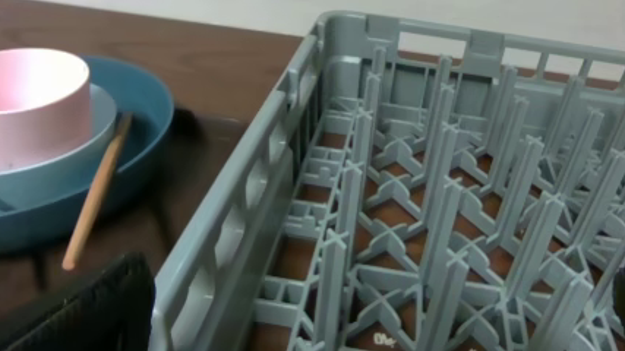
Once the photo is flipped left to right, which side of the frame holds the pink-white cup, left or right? Right
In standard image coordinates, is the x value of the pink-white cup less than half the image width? Yes
